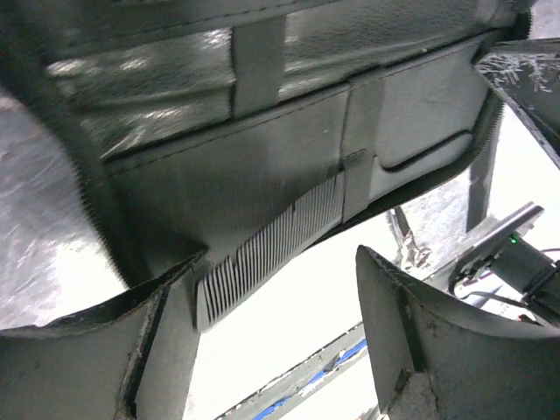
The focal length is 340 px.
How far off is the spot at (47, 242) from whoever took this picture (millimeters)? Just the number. 110
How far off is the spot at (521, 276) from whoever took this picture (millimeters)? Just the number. 448
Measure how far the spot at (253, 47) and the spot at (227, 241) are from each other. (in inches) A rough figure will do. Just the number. 3
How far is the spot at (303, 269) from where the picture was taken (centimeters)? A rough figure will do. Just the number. 22
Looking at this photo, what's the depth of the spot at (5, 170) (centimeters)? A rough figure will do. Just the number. 9
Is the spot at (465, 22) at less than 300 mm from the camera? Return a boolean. True
